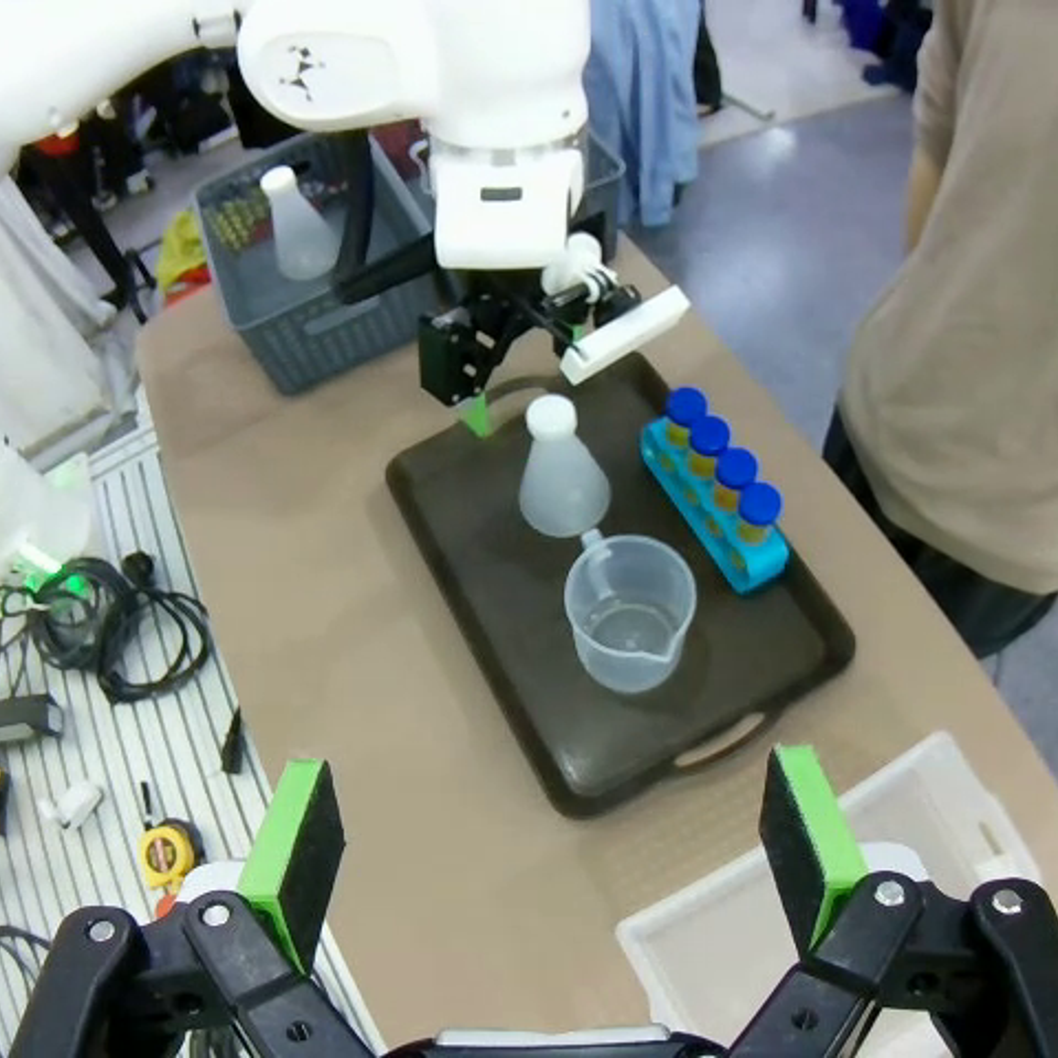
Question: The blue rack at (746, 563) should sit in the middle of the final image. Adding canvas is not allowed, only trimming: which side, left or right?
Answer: left

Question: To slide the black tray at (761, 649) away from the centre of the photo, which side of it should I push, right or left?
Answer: left

